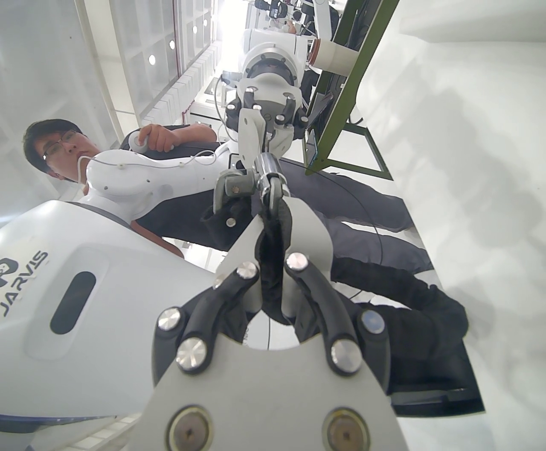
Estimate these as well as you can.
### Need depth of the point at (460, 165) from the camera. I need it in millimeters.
212

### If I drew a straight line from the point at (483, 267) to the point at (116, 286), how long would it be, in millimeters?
400

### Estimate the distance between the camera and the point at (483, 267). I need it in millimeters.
175

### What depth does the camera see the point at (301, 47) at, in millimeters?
284

